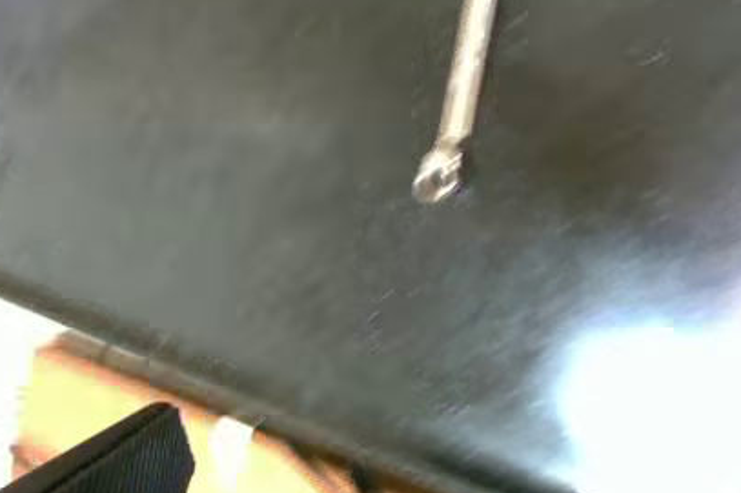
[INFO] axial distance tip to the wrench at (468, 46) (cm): 25.7
